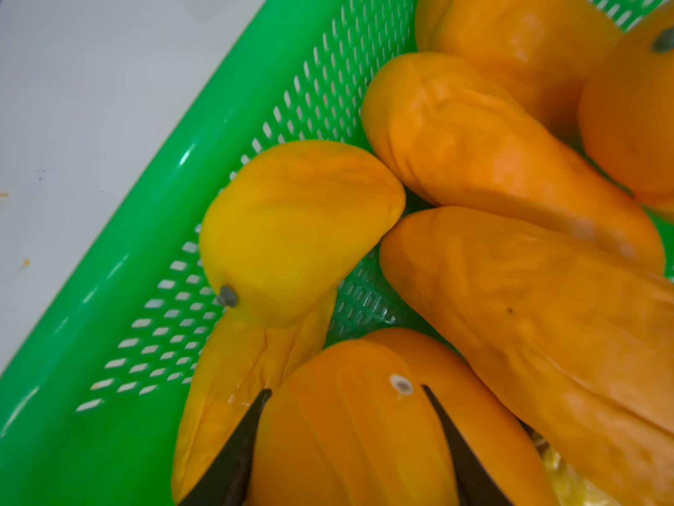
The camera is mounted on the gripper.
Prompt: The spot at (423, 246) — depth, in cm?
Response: Around 11.6cm

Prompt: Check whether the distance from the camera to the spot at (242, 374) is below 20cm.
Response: Yep

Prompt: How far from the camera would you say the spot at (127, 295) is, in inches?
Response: Around 3.7in

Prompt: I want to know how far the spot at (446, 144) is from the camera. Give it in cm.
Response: Around 12.7cm

